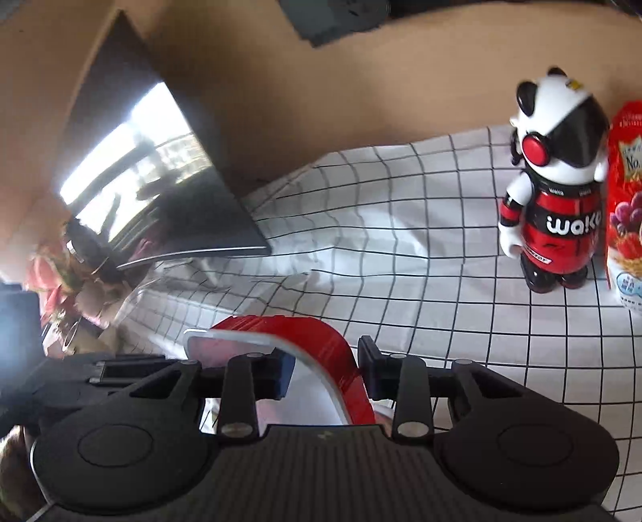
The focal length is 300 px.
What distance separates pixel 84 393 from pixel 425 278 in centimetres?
39.1

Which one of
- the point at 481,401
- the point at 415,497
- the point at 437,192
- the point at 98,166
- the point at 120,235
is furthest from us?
the point at 120,235

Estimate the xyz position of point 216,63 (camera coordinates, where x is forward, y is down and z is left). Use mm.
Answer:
(335, -299, 156)

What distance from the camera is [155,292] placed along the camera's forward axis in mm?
646

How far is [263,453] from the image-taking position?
0.162 feet

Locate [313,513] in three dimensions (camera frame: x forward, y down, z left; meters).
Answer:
(0.036, 0.038, 0.002)

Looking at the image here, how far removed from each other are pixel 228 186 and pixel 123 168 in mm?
252

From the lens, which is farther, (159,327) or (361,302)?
(159,327)

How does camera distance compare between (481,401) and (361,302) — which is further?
(361,302)

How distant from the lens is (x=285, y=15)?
0.243 m

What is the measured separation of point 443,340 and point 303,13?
1.331 ft

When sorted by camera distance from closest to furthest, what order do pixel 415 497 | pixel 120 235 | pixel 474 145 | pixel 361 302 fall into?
pixel 415 497 < pixel 474 145 < pixel 361 302 < pixel 120 235

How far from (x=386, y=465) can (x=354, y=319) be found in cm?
36.3

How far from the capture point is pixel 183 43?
315mm

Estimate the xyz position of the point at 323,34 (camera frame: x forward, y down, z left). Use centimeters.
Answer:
(25.8, -26.3, 0.2)

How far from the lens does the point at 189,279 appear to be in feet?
2.106

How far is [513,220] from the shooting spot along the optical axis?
0.793 ft

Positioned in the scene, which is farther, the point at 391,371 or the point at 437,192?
the point at 437,192

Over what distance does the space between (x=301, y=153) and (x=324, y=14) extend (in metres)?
0.217

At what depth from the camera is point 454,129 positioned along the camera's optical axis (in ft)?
0.997

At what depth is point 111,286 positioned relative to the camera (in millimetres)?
907

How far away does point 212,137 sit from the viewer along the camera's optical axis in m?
0.451

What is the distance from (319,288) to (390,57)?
342 millimetres
